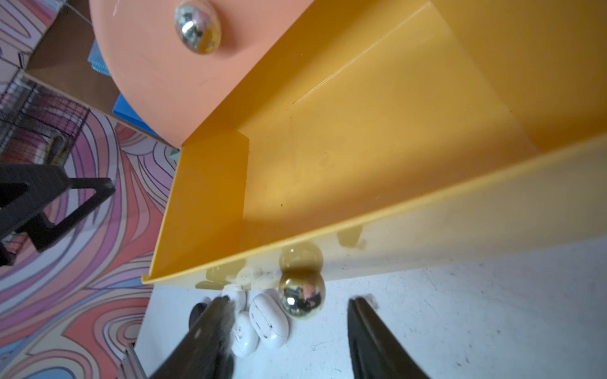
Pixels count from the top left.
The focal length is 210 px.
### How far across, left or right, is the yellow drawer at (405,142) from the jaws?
Right 2.8 in.

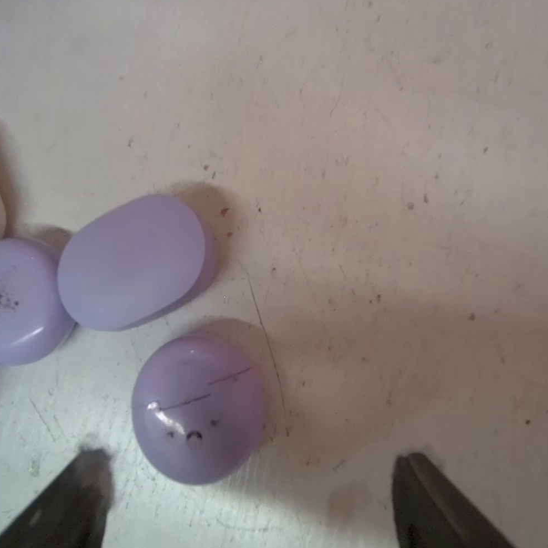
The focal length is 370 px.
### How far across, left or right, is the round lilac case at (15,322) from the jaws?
Left 3.7 in.

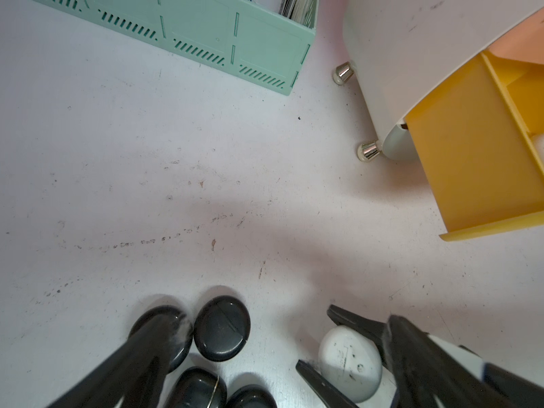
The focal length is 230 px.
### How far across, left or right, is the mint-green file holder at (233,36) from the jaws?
Left 2.0 in.

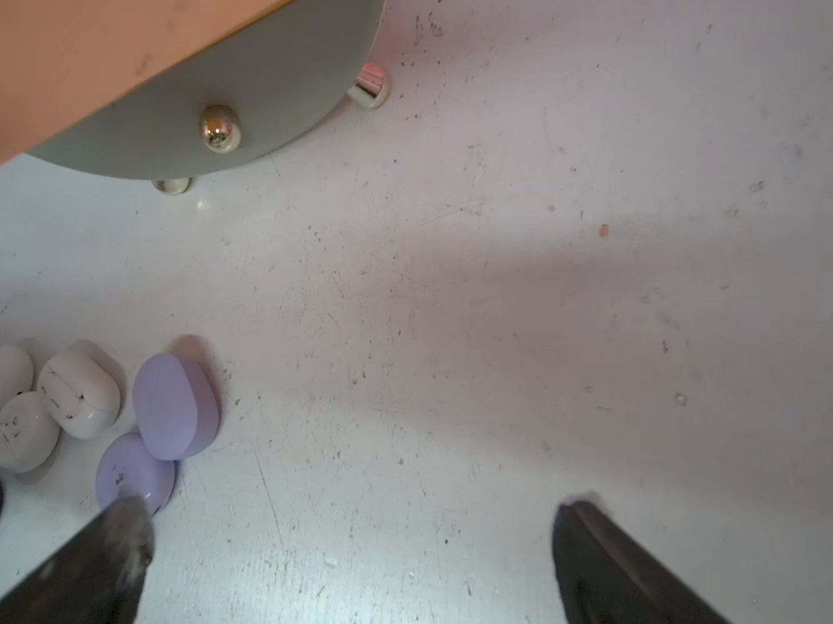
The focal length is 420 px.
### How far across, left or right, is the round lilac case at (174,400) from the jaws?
Left 4.2 in.

